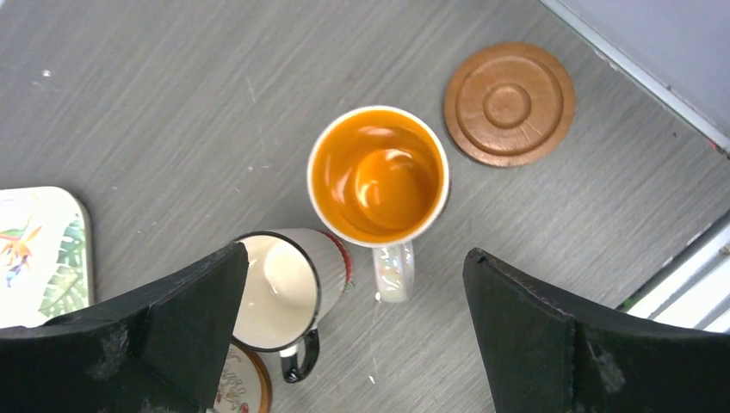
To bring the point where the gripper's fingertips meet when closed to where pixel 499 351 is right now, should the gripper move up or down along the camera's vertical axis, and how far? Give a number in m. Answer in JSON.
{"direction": "down", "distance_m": 0.024}

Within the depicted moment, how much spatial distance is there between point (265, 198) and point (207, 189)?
6.6cm

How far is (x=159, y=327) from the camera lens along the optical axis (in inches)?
3.37

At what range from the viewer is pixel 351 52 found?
36.1 centimetres

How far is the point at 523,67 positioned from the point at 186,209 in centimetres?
35.8

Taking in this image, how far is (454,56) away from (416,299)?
0.230 meters

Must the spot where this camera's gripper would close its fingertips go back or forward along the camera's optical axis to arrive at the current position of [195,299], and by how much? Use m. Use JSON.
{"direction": "back", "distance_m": 0.045}

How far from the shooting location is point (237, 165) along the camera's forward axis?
38.3cm

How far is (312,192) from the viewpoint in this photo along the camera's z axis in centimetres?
23.6

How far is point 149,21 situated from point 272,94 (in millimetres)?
169

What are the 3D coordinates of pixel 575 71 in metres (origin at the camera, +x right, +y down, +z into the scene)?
(0.189, -0.123, 0.325)

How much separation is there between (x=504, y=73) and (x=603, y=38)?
88 millimetres

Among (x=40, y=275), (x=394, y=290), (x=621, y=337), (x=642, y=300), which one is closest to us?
(x=621, y=337)

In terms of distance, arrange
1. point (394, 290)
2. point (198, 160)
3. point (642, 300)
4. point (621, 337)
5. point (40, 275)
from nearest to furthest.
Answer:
point (621, 337), point (394, 290), point (642, 300), point (198, 160), point (40, 275)

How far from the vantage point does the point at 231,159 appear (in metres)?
0.384

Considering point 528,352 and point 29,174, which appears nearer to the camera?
point 528,352

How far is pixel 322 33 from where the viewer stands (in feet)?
1.202

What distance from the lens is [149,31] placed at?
402 mm

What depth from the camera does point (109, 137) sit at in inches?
16.21

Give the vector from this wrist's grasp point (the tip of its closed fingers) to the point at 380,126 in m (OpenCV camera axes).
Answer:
(0.017, -0.076, 0.106)

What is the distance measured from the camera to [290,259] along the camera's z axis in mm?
278

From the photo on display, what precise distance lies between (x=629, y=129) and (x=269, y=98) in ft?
1.092

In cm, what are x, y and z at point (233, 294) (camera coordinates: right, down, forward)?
(-4.6, 3.1, 13.6)

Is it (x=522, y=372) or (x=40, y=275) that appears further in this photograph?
(x=40, y=275)

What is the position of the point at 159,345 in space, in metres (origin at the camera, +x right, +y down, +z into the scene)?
(-0.047, 0.031, 0.086)

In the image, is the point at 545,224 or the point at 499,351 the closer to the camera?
the point at 499,351

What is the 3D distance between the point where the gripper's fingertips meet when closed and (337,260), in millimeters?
186
